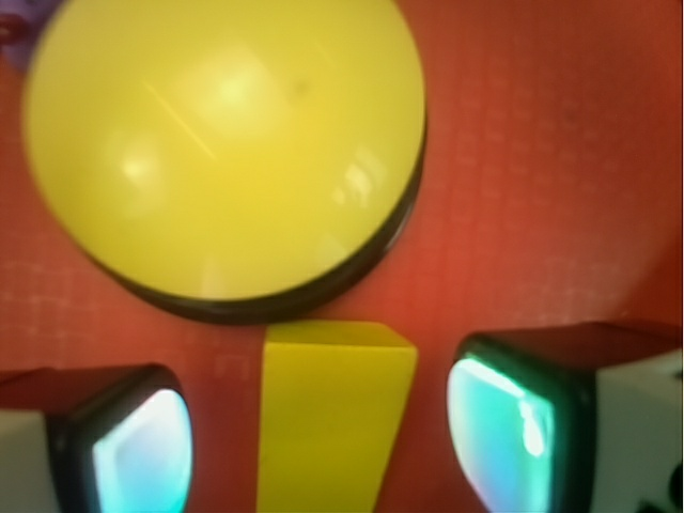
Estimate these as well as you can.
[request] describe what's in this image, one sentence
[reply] A close-up wrist view of two gripper fingers with shiny, bluish-green pads on either side of a yellow block, with a big yellow dome on a black base behind it, all on a red surface.
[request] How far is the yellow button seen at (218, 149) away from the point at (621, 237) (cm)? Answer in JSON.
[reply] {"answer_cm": 11.9}
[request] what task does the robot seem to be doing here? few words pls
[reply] Picking up a block
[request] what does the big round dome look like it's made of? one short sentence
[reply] It looks like glossy plastic.
